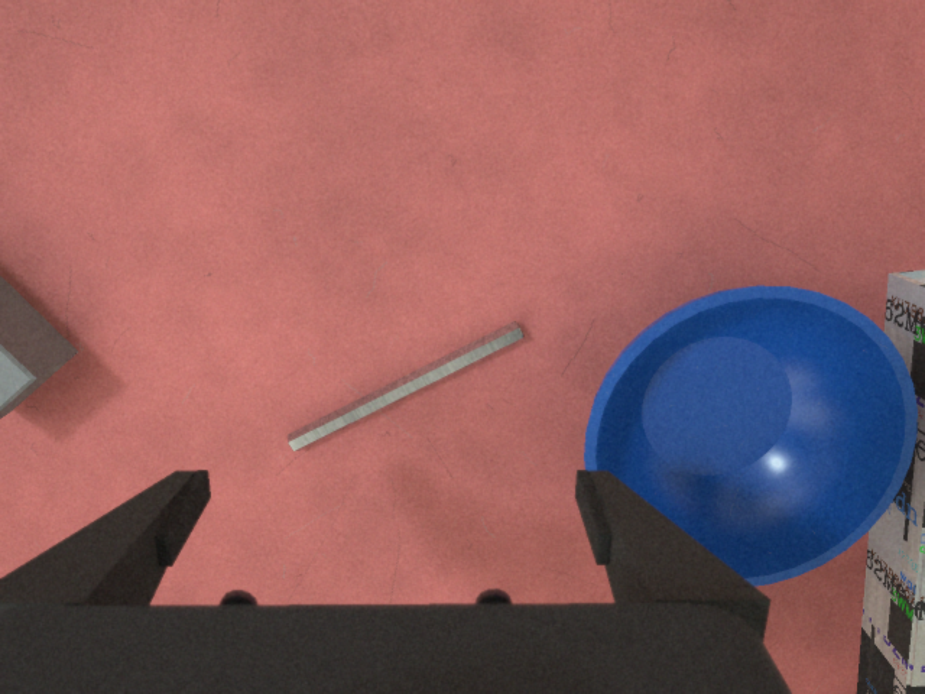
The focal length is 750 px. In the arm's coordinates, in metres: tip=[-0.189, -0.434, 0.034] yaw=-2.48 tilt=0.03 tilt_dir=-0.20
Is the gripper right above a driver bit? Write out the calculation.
Driver bit: at (406, 386)
Where the gripper would land: (411, 385)
Gap right in the image: about -0.001 m
Gap up in the image: about 0.000 m
Image right, in the arm's axes = (cos(yaw), sin(yaw)) = (cos(-2.48), sin(-2.48)) = (-0.789, -0.614)
Image up, in the arm's axes = (-sin(yaw), cos(yaw)) = (0.614, -0.789)
Move = gap right * image right + gap up * image up = -0.001 * (-0.789, -0.614) + 0.000 * (0.614, -0.789) = (0.001, 0.001) m
Target = tip + move = (-0.189, -0.434) + (0.001, 0.001) = (-0.188, -0.433) m
Length of the move = sqrt(0.001^2 + 0.001^2) = 0.001 m
Lined up (within 0.02 m)? 0.001 < 0.02, so yes
